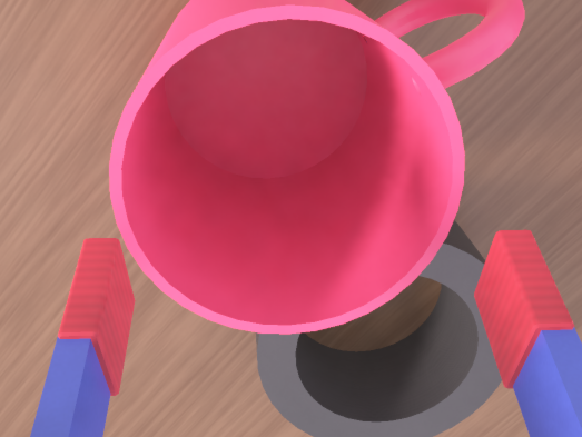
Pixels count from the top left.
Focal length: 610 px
**Question:** Along the optical axis, what's the offset from point (324, 5) to the mug at (297, 149)?
[a] 52.8 centimetres
[b] 25.3 centimetres
[c] 12.1 centimetres
[d] 5.8 centimetres
**Answer:** [c]

**Question:** please estimate depth for point (282, 346)
[a] 25.1 centimetres
[b] 99.8 centimetres
[c] 50.0 centimetres
**Answer:** [a]

**Question:** Can you tell if point (190, 62) is more than 10 centimetres away from the camera?
[a] Yes
[b] No
**Answer:** [a]

**Question:** What's the depth to point (6, 417)?
[a] 31.6 centimetres
[b] 53.3 centimetres
**Answer:** [a]

**Question:** Depth of point (177, 88) from the viewer?
[a] 24.4 centimetres
[b] 13.1 centimetres
**Answer:** [a]

**Question:** Range to point (566, 59)?
[a] 51.9 centimetres
[b] 25.7 centimetres
**Answer:** [b]

